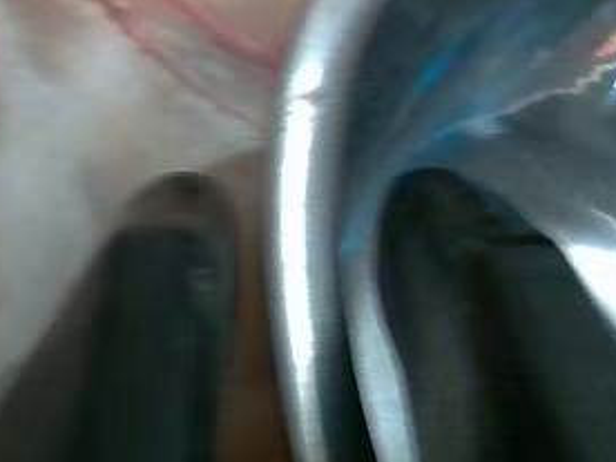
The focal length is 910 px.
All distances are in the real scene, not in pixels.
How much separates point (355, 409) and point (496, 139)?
0.327ft

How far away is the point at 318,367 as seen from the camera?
80 millimetres

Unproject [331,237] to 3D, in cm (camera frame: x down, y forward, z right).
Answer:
(0.1, 8.9, 0.2)

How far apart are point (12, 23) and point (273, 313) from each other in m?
0.08

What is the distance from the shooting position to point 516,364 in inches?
2.73

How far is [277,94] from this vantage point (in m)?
0.10

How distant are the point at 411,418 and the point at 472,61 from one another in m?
0.09

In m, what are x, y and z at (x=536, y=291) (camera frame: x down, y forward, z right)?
(0.005, 0.075, 0.018)

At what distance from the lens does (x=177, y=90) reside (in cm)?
15.1

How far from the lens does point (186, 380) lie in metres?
0.07

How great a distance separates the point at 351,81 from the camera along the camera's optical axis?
0.343 feet

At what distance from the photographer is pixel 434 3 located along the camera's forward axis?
0.462 feet

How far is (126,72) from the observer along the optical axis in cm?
14.8

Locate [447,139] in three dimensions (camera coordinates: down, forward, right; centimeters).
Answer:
(-1.6, 16.3, 2.5)

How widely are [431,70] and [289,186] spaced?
0.231ft

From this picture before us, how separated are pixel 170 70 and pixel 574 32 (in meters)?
0.07

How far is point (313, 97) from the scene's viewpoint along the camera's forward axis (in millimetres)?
99

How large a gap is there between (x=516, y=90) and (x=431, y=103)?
0.065 ft
